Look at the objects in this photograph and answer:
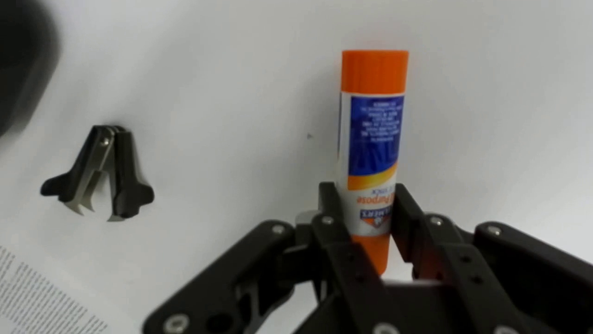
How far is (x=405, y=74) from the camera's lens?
5.30 inches

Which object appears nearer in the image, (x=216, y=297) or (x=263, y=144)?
(x=216, y=297)

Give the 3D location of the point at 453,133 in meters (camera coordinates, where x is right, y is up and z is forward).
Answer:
(0.078, 0.018, 0.172)

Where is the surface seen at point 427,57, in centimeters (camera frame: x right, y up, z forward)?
(6.0, 5.2, 15.9)

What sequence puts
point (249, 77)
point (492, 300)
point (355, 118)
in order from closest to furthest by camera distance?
point (492, 300) < point (355, 118) < point (249, 77)

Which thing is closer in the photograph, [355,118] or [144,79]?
[355,118]

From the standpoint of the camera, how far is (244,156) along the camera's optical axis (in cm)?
19.9

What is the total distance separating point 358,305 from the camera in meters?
0.077

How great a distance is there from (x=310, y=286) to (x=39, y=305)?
0.256 meters

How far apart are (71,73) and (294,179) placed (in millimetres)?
144

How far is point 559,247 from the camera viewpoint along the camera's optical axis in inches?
7.22

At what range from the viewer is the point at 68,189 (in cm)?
20.0

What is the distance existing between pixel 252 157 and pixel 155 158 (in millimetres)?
63

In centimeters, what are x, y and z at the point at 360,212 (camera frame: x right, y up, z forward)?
(2.7, -1.9, 14.9)

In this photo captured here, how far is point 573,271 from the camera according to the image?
0.098 metres

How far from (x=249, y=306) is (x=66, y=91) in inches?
7.24

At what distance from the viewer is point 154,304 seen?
10.64 inches

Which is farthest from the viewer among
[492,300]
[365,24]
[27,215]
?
[27,215]

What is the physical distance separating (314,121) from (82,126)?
0.480 feet

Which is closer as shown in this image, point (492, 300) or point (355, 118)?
point (492, 300)

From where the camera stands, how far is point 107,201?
23.1 centimetres

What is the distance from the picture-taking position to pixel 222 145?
0.654 ft

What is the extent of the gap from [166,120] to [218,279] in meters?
0.133
